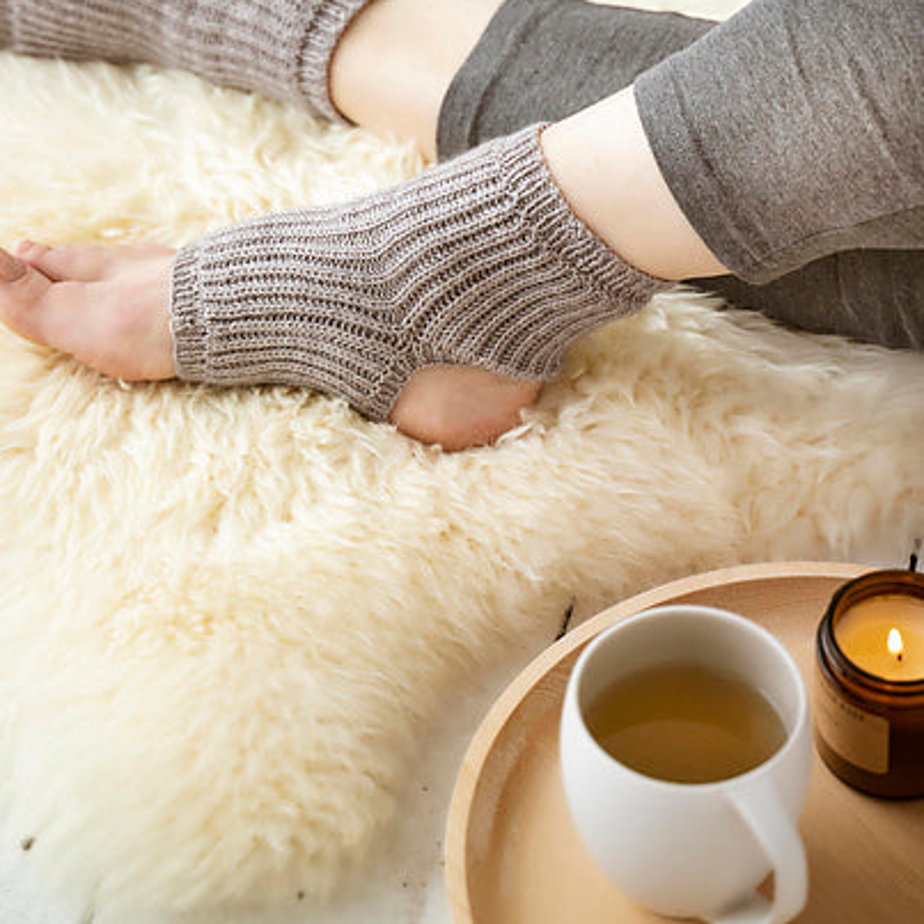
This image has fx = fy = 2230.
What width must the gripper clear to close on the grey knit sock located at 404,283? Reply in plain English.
Roughly 9.5cm.
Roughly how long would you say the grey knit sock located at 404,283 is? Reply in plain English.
Probably 20.9cm.
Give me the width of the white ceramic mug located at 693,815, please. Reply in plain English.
Roughly 7.7cm.
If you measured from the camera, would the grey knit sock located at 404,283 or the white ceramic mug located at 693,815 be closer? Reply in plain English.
The white ceramic mug is nearer.
